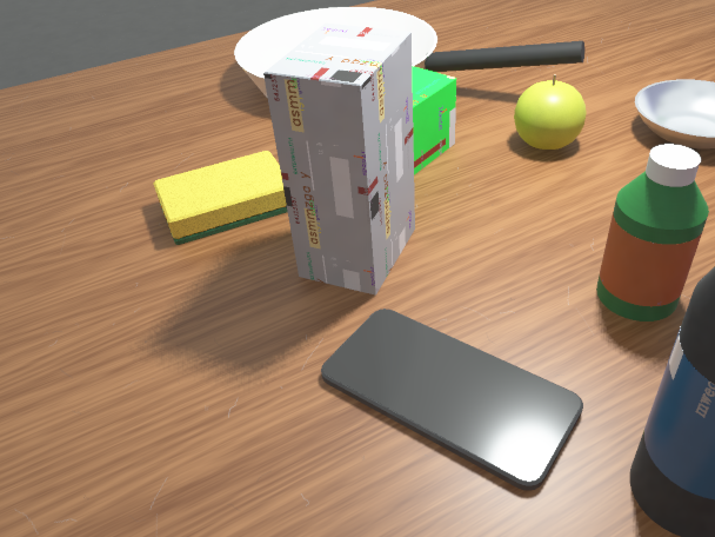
Which one is more distant from the lens: the sponge @ (221,197) or pixel (529,411)?
Answer: sponge @ (221,197)
Depth reading at the phone @ (456,396), in cm? Digits only.
Answer: 40.8
What is the direct line distance between the bottle @ (653,237) and the sponge @ (221,197), in cm? Digits only.
Answer: 34.8
How much distance lies between pixel (529,411) and the phone @ (456,396), point to point, in cm? Digits only.
Answer: 4.6
From where this photo was taken, how far away is the bottle @ (653,237), in cm? Digits only.
Answer: 40.9
What distance separates pixel (278,198) from pixel (549,522), in cm? Digits only.
Answer: 34.9
Pixel (254,146) and pixel (612,55): which of them is farther from the lens?
Answer: pixel (612,55)
Camera-to-pixel (549,522) range, in cm? Digits only.
Answer: 34.8
